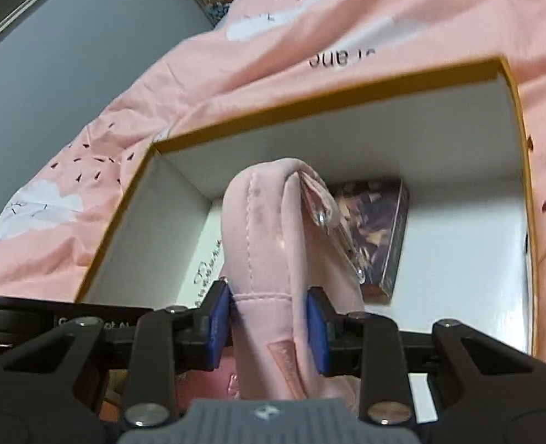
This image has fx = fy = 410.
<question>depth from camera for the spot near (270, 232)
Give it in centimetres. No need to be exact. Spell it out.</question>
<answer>Thirteen centimetres</answer>
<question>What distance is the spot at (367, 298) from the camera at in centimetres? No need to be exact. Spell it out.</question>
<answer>Twenty-nine centimetres</answer>
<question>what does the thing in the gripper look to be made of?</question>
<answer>Soft fabric</answer>
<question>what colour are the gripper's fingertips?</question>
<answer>Blue-purple</answer>
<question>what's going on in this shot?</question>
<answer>A gripper is holding a folded pink item over an open white-lined box that sits on patterned bedding, with a small dark box and other things inside.</answer>
